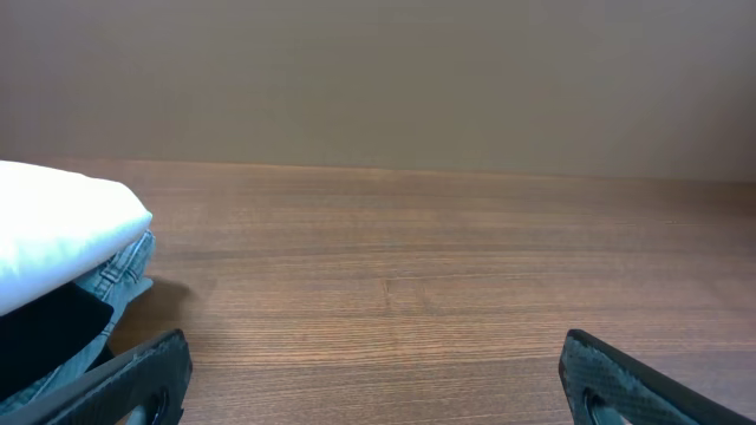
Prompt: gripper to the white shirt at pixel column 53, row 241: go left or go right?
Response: Compared with the jaws, the white shirt at pixel column 53, row 241 is off to the left.

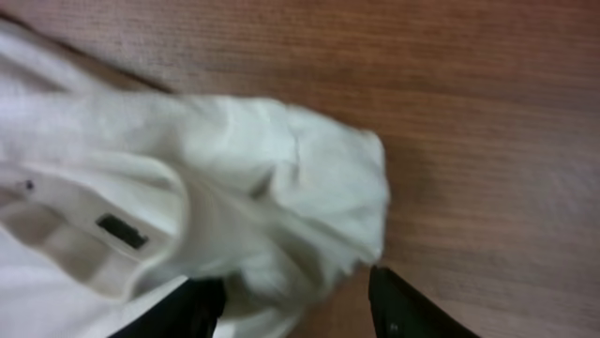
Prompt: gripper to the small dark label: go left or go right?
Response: Compared with the jaws, the small dark label is off to the left.

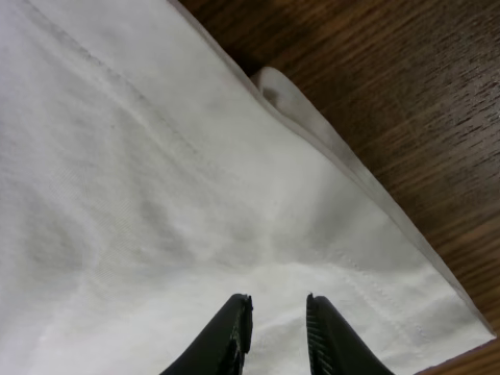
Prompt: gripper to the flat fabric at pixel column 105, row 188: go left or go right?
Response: Compared with the jaws, the flat fabric at pixel column 105, row 188 is off to the left.

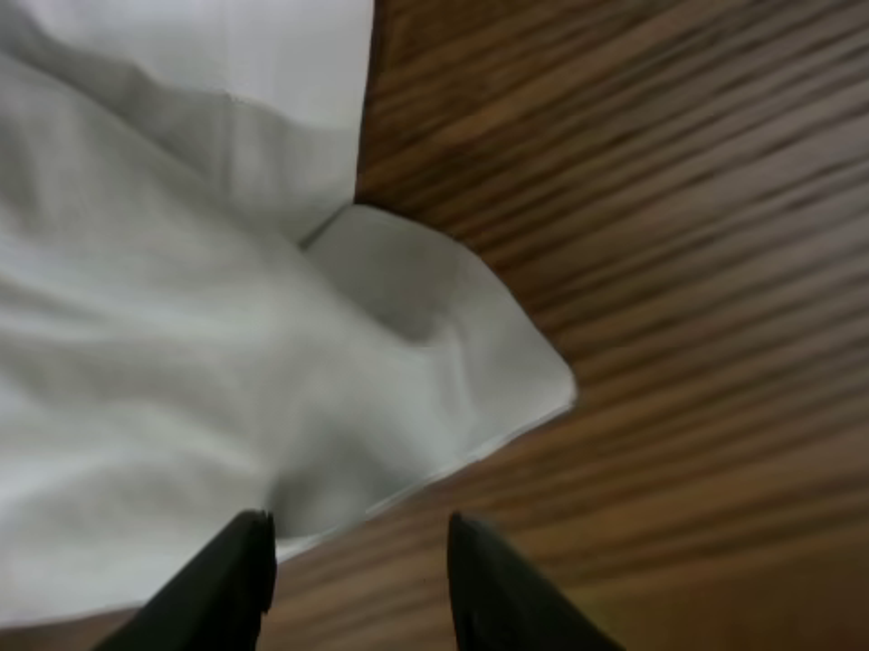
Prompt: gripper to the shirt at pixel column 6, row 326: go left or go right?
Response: Compared with the jaws, the shirt at pixel column 6, row 326 is off to the left.

